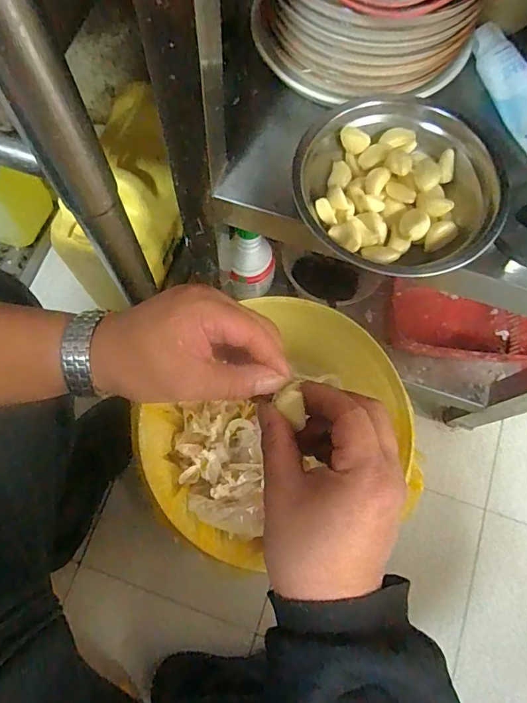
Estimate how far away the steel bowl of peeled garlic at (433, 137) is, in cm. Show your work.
Endpoints: (291, 184), (507, 185)
Actual span ≈ 17.4 cm
Span in pixels = √((507 - 291)² + (185 - 184)²) = 216 px
Focal length ≈ 470 px
Depth = focal length × actual span / span in pixels = 470 × 17.4 / 216 = 37.9 cm
